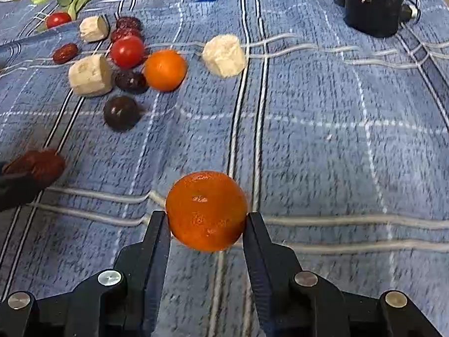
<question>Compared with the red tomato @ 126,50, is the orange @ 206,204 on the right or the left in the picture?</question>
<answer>right</answer>
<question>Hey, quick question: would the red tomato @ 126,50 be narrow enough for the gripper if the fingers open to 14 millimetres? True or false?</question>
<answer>false</answer>
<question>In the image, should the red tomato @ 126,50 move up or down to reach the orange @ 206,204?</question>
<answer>down</answer>
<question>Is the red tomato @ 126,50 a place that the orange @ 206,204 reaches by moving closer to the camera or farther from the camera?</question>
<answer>farther</answer>
